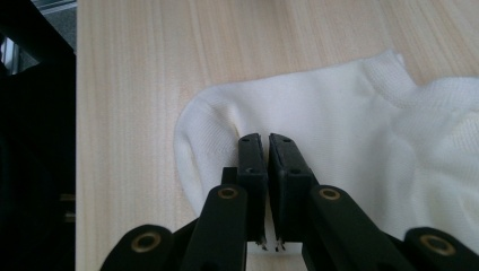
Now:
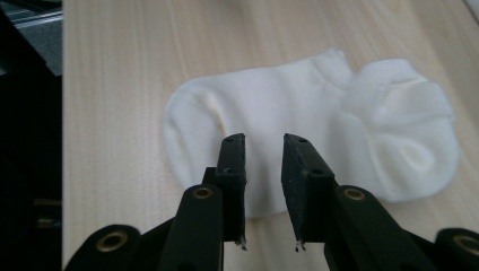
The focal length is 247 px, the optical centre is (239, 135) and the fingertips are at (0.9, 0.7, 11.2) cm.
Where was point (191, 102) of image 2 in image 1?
[209, 115]
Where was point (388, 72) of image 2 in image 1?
[468, 95]
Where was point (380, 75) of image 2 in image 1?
[456, 96]
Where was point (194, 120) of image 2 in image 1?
[211, 136]
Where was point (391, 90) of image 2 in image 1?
[465, 120]
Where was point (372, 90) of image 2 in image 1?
[440, 115]
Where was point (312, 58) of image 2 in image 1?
[361, 61]
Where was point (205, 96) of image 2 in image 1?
[225, 110]
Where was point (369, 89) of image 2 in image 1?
[437, 112]
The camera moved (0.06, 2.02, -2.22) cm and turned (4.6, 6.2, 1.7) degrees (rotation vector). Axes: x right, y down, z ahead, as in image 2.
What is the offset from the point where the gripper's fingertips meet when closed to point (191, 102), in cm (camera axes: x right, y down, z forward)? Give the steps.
Match in image 1: (209, 115)
Lens distortion: small
With the camera's turn undone = (209, 115) rotated by (-4.6, -6.2, -1.7) degrees = (181, 136)
Parallax in y = 136 - 102 = 34 px
Pixels from centre = 136 - 135 = 1 px
Depth = (focal length * move down - pixels from centre * move ahead) / parallax = (247 * 2.02 - 1 * (-2.22)) / 34 = (498.94 - (-2.22)) / 34 = 501.16 / 34 = 14.7 cm
Right of the camera = (x - centre x) * depth / focal length = (191 - 239) * 14.7 / 247 = -2.9 cm
Down from the camera = (y - centre y) * depth / focal length = (102 - 135) * 14.7 / 247 = -2.0 cm
From the fingertips = (right, down, depth) - fingertips = (-2.9, -2.0, 14.7) - (0.9, 0.7, 11.2) = (-3.8, -2.7, 3.5) cm
Would the fingertips close on that exact spot? no
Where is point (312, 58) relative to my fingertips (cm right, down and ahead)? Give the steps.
Match in image 1: (361, 61)
Lens distortion: small
With the camera's turn undone = (361, 61) rotated by (-4.6, -6.2, -1.7) degrees = (325, 82)
Parallax in y = 82 - 58 = 24 px
Pixels from centre = 82 - 135 = -53 px
Depth = (focal length * move down - pixels from centre * move ahead) / parallax = (247 * 2.02 - (-53) * (-2.22)) / 24 = (498.94 - 117.66) / 24 = 381.28 / 24 = 15.9 cm
Right of the camera = (x - centre x) * depth / focal length = (312 - 239) * 15.9 / 247 = 4.7 cm
Down from the camera = (y - centre y) * depth / focal length = (58 - 135) * 15.9 / 247 = -5.0 cm
From the fingertips = (right, down, depth) - fingertips = (4.7, -5.0, 15.9) - (0.9, 0.7, 11.2) = (3.8, -5.7, 4.7) cm
Would the fingertips close on that exact spot? no
